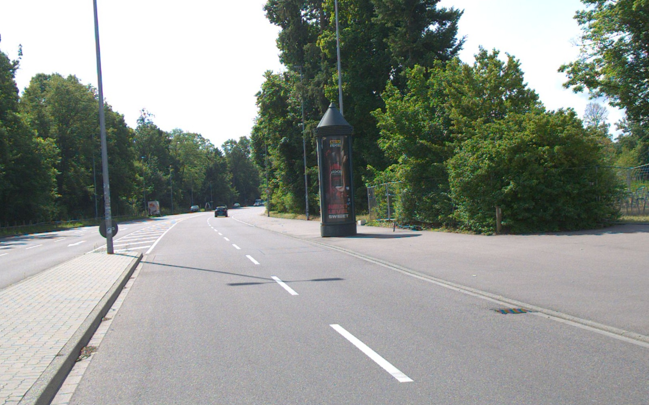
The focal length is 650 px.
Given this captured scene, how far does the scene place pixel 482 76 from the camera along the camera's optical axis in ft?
83.2

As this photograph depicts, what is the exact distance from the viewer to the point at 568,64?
5168 centimetres

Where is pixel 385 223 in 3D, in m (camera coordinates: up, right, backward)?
(-1.02, 3.18, -33.81)

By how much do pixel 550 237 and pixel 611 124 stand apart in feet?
14.9

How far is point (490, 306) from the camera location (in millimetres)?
9979

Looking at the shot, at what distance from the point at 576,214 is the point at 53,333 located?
58.2 ft

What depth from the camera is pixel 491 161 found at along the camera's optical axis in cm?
2284

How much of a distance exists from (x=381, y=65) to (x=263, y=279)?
1248 inches

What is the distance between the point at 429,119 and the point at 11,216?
55.8 meters

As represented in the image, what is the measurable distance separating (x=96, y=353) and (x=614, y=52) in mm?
43842

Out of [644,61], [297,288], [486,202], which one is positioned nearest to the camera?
[297,288]

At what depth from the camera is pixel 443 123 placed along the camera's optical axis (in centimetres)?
2760

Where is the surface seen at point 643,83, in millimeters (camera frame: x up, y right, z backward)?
(7886, 22086, -45242)

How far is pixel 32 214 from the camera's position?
227 ft

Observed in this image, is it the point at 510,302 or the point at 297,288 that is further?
the point at 297,288

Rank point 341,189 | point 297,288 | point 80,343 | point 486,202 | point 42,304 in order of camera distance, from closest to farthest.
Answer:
point 80,343 < point 42,304 < point 297,288 < point 486,202 < point 341,189

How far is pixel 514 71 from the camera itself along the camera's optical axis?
84.7 ft

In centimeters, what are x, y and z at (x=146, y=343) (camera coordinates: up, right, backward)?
(-159, -210, -768)

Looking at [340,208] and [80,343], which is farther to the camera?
[340,208]

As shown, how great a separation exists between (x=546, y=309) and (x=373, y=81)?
113 feet

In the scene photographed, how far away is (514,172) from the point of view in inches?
869

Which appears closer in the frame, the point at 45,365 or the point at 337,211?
the point at 45,365

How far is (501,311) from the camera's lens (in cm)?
950
